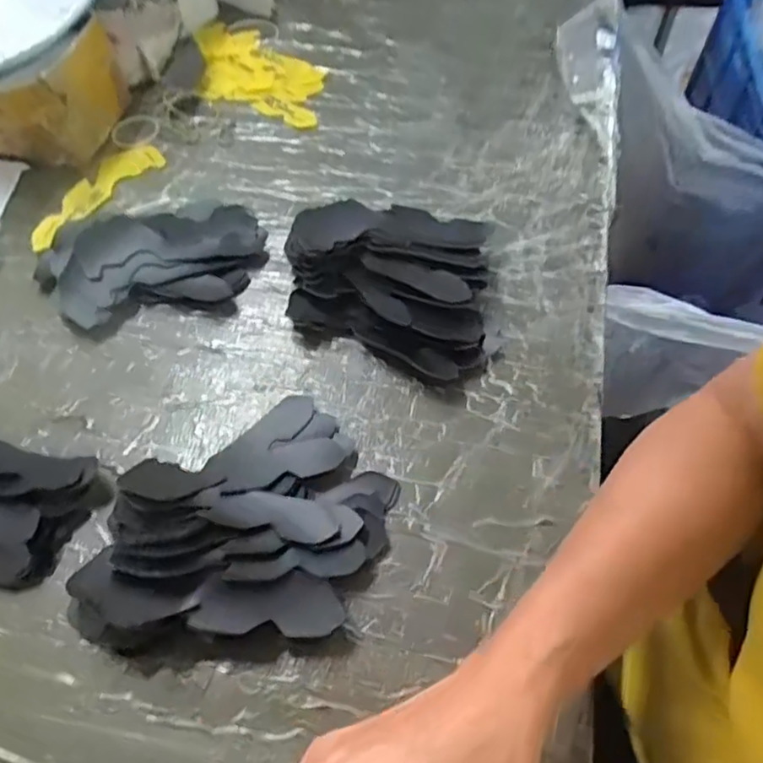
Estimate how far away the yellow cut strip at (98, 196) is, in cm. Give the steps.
Edges: (31, 237), (156, 147)
Actual span ≈ 14.0 cm
Span in the image = sqrt((156 - 31)^2 + (237 - 147)^2) = 154 px
Focal length ≈ 640 px
Distance = focal length * actual span / span in the image = 640 * 14.0 / 154 = 58.2 cm
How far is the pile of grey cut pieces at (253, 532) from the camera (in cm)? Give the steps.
Edges: (80, 628), (399, 486)
Actual span ≈ 21.8 cm
Span in the image = sqrt((399 - 80)^2 + (628 - 486)^2) = 349 px
Distance = focal length * actual span / span in the image = 640 * 21.8 / 349 = 40.0 cm
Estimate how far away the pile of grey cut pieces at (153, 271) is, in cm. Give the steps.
Edges: (34, 277), (267, 233)
Actual span ≈ 19.3 cm
Span in the image = sqrt((267 - 34)^2 + (277 - 233)^2) = 237 px
Distance = focal length * actual span / span in the image = 640 * 19.3 / 237 = 52.1 cm
